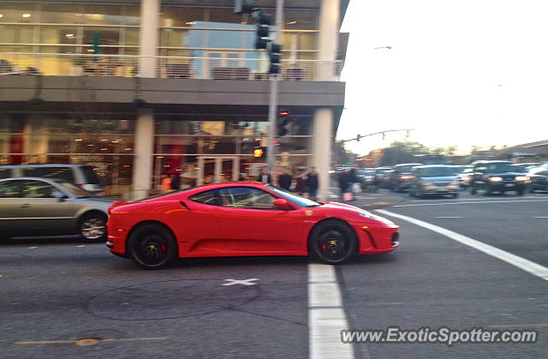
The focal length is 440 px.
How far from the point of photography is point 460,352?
374 centimetres

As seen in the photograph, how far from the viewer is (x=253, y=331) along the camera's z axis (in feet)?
14.0

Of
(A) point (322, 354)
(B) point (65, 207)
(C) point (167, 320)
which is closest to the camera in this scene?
(A) point (322, 354)

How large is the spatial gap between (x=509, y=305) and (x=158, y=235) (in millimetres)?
4936

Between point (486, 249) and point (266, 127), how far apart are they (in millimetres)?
15011

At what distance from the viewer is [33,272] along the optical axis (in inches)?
277

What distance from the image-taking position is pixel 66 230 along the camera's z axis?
9836mm

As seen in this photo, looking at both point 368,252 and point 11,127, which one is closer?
point 368,252

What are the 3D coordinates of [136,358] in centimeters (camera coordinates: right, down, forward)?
(-116, 151, 371)

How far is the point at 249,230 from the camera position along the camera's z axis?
6.91 meters

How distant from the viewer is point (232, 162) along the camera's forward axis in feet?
72.2

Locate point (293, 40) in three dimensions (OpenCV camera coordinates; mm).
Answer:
(949, -6835, 21734)

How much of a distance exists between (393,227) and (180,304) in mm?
3658

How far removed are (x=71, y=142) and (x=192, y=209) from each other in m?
17.4

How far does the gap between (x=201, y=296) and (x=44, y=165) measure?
307 inches

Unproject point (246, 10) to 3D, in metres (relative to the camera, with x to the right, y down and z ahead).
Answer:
(-0.64, -3.87, 10.11)

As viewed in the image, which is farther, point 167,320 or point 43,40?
point 43,40

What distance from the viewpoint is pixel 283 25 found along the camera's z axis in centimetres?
2181

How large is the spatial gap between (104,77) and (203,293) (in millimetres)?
16733

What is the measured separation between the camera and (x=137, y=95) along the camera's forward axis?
778 inches

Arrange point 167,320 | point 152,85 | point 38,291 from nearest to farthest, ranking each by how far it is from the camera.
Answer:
point 167,320
point 38,291
point 152,85

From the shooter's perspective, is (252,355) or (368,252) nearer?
(252,355)

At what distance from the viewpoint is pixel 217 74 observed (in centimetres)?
2078
